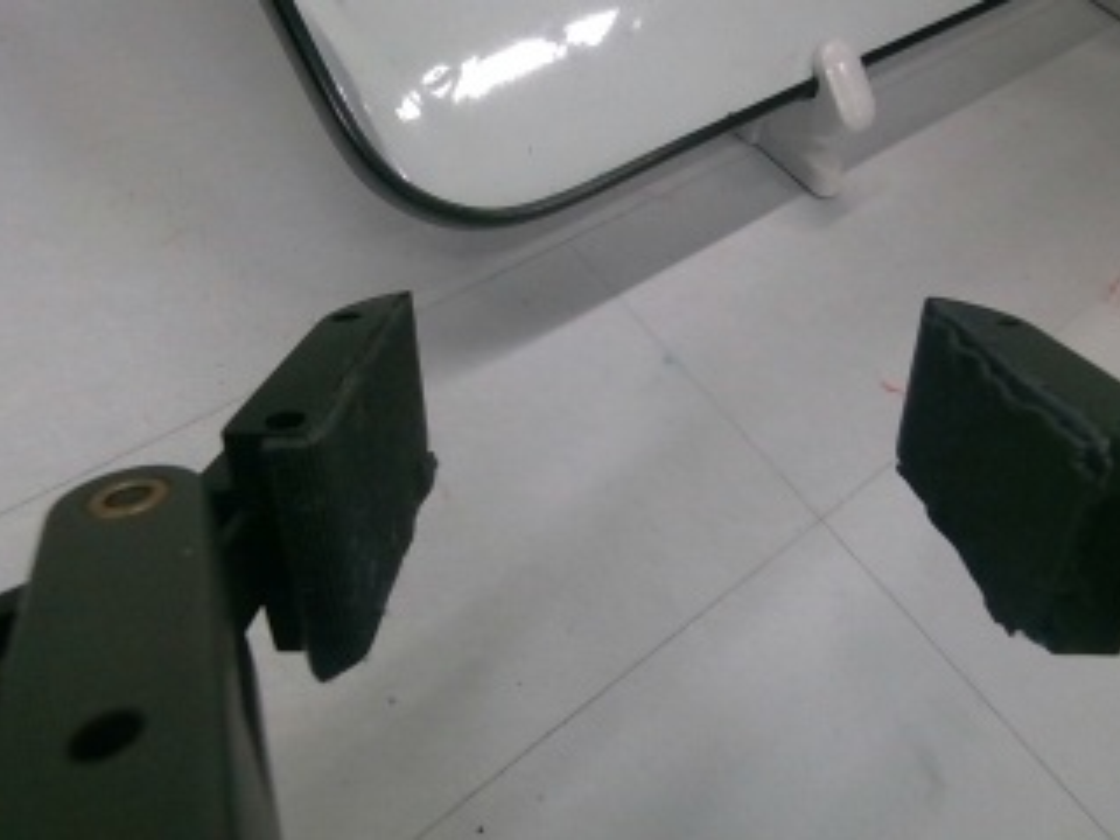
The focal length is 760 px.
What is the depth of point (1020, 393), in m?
0.085
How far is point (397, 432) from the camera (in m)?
0.097
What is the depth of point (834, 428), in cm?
17.4
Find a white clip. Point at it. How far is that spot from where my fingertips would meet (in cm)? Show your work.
Where the fingertips would meet: pixel (653, 387), depth: about 10.8 cm
White clip: pixel (796, 134), depth: about 20.3 cm
Forward = object depth - fingertip depth = 20.3 - 10.8 = 9.5 cm
Right of the fingertips: about 4.3 cm
Down from the fingertips: about -7.2 cm
Total distance = sqrt(forward^2 + right^2 + down^2) = sqrt(9.5^2 + 4.3^2 + (-7.2)^2) = 12.7 cm
